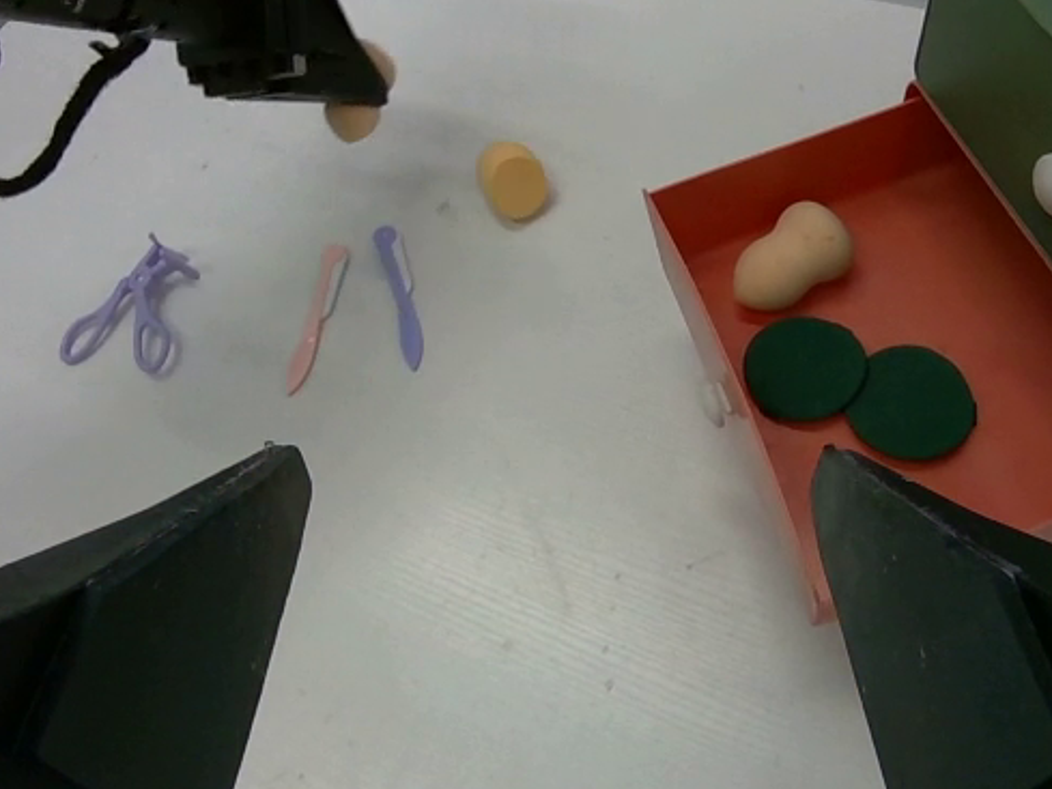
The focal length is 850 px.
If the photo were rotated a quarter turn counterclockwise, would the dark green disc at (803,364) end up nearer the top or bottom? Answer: top
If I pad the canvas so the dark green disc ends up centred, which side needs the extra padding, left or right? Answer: right
